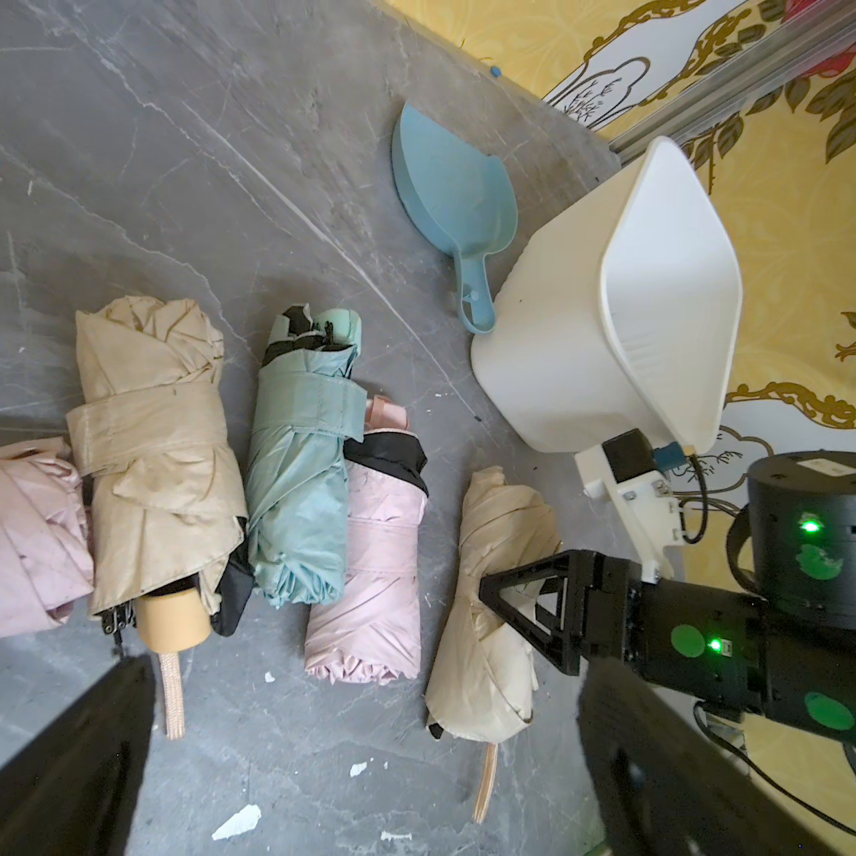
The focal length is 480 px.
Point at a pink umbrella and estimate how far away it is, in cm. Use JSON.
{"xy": [365, 628], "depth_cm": 27.1}
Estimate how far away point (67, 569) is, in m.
0.197
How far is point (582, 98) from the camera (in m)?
0.601
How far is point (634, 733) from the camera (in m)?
0.078
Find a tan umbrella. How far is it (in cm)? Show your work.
Position in the image: (479, 693)
Endpoints: (442, 635), (532, 653)
Span in the image = √((532 - 442)² + (653 - 635)²) = 92 px
Actual span ≈ 6.0 cm
Depth = focal length × actual span / span in the image = 480 × 6.0 / 92 = 31.3 cm
